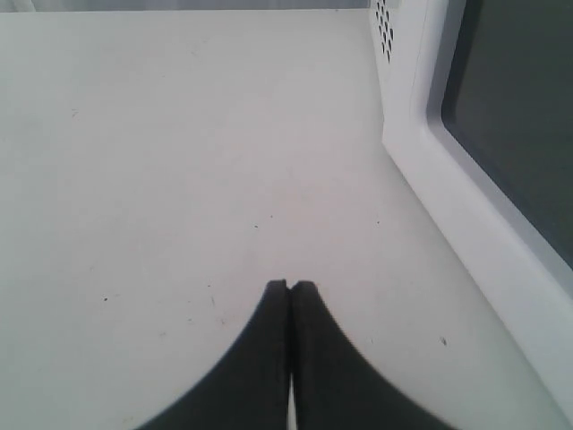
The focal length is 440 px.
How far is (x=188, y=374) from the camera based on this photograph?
234 millimetres

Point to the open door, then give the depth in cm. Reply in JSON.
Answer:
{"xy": [483, 198], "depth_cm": 24.7}

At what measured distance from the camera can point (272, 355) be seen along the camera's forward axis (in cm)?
8.0

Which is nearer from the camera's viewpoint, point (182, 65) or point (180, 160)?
point (180, 160)

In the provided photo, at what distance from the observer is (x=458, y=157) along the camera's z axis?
273 mm

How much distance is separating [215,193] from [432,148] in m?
0.17

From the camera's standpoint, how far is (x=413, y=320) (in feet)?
0.84

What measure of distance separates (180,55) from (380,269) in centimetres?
41.1

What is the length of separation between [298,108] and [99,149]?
0.639 ft

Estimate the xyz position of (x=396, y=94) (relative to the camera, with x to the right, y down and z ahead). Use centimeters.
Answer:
(8.1, -7.4, 32.4)

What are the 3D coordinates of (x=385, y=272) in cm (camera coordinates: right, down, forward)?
(6.5, 5.0, 28.5)

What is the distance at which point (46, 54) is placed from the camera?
0.58 meters

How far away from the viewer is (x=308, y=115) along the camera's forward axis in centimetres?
44.3

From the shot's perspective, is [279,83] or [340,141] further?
[279,83]

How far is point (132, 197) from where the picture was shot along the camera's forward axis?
34.8 cm

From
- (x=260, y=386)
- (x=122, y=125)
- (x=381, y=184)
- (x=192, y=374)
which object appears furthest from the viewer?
(x=122, y=125)

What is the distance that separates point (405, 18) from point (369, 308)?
186mm

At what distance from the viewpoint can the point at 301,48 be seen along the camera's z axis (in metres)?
0.58
